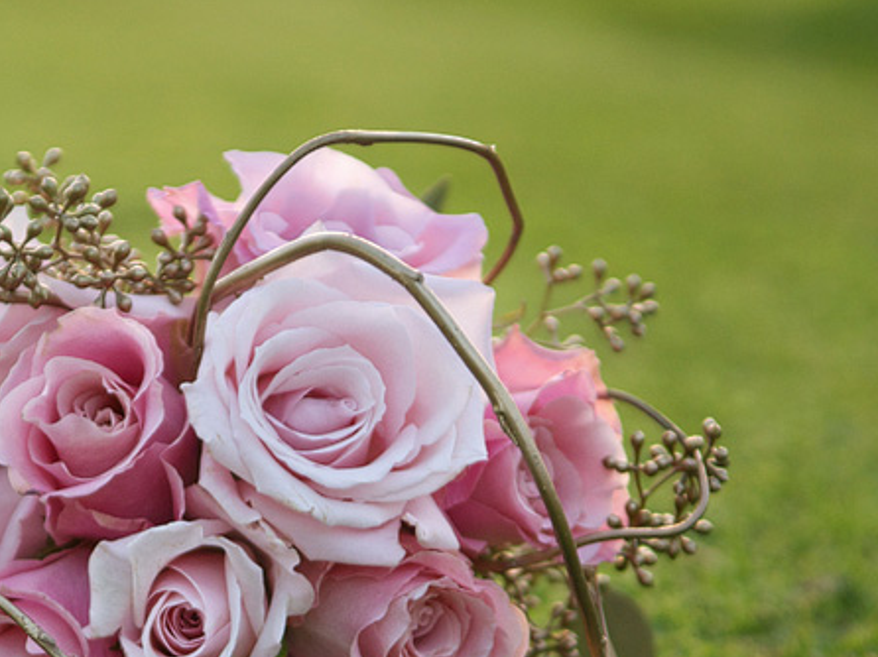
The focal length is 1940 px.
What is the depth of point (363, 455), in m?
0.505
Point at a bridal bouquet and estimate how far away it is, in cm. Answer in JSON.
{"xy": [256, 502], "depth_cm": 50.8}
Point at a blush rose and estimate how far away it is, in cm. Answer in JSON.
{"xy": [331, 209], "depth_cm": 55.8}
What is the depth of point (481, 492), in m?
0.549
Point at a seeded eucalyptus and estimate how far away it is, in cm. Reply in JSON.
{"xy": [73, 238], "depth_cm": 53.3}
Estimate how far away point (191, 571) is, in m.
0.513
